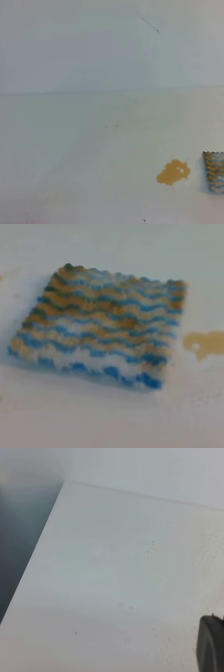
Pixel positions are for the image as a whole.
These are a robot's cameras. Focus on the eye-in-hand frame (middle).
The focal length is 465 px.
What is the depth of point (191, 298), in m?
0.38
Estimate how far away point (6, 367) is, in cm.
29.9
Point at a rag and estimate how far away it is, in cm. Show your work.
Position in the image: (100, 324)
Edges: (33, 306), (174, 338)
Size in the image = sqrt((174 - 33)**2 + (338 - 306)**2) = 145 px
Physical size ~ 10.3 cm
Depth = focal length * physical size / size in the image = 465 * 10.3 / 145 = 33.0 cm
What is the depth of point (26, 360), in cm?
30.4
